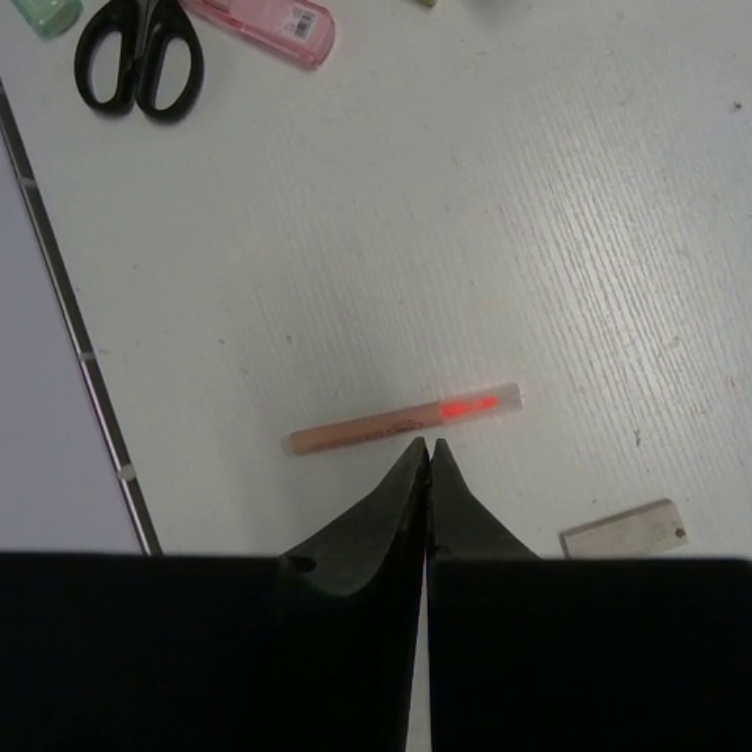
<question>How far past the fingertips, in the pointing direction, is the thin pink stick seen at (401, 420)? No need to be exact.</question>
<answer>9 centimeters</answer>
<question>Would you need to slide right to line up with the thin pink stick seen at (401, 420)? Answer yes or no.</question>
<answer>No</answer>
